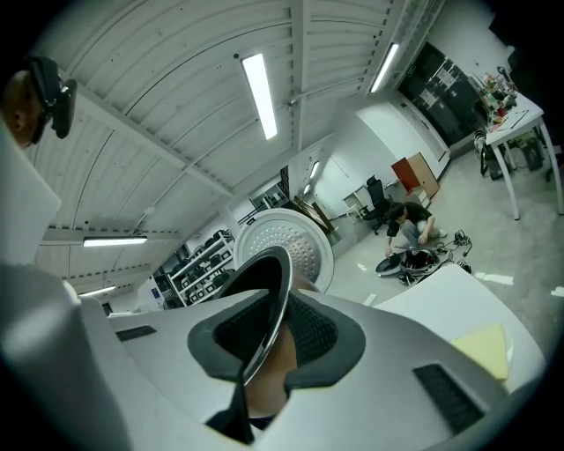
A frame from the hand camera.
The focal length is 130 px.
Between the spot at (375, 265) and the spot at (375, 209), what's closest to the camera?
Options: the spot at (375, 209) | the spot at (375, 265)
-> the spot at (375, 265)
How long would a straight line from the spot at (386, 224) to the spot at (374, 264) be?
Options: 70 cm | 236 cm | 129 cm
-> 129 cm
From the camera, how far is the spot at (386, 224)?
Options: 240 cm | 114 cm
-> 240 cm
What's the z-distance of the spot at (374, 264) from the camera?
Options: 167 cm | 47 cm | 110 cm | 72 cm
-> 167 cm
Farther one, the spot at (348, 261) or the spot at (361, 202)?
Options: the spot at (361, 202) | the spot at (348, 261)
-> the spot at (361, 202)
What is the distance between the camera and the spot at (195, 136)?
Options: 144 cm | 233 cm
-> 144 cm
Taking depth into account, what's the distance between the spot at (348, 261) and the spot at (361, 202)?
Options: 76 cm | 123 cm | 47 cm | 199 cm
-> 199 cm
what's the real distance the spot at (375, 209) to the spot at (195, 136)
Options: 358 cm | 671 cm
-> 358 cm
